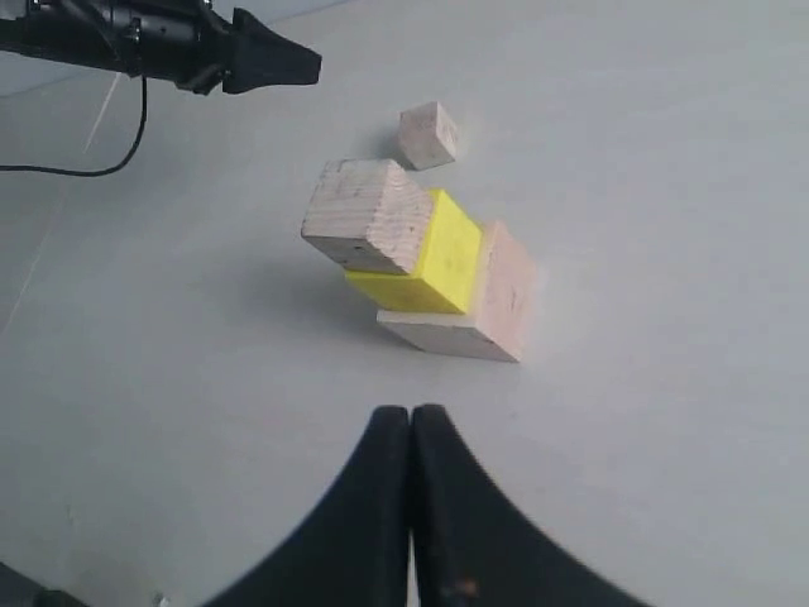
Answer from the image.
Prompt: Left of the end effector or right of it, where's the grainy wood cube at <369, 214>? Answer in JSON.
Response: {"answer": "left"}

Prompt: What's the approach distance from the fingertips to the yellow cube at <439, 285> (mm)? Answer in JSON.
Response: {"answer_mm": 245}

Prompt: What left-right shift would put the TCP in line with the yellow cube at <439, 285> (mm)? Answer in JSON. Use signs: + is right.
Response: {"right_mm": 23}

